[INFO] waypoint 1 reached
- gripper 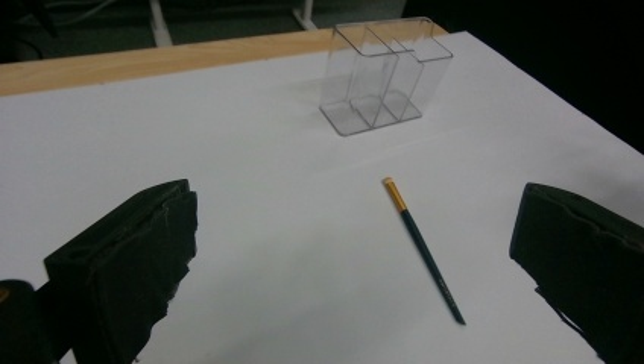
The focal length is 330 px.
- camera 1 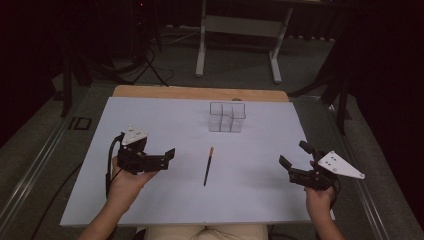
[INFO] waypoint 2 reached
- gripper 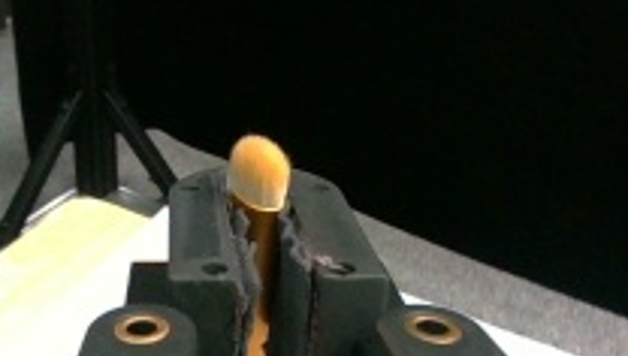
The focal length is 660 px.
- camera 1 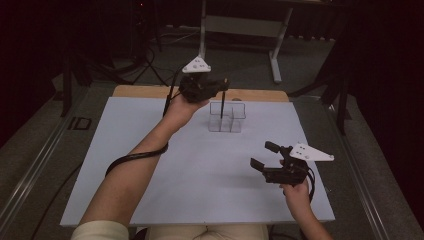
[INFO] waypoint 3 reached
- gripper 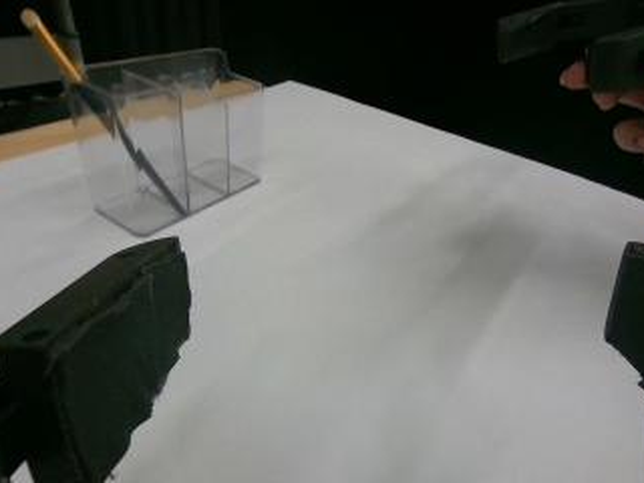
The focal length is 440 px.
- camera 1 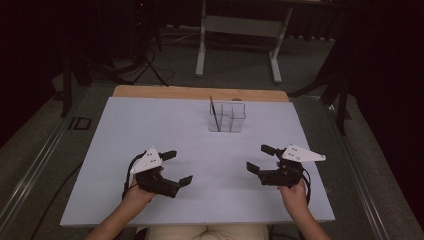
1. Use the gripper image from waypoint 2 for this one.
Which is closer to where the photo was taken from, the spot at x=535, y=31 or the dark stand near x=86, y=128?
spot at x=535, y=31
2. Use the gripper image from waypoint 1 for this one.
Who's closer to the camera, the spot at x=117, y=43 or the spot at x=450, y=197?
spot at x=450, y=197
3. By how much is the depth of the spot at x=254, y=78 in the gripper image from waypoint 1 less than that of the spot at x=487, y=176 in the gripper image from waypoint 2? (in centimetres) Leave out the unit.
88
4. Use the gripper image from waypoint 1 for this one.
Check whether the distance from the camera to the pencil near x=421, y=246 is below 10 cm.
no
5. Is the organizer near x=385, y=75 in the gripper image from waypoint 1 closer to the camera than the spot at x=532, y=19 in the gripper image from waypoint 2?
yes
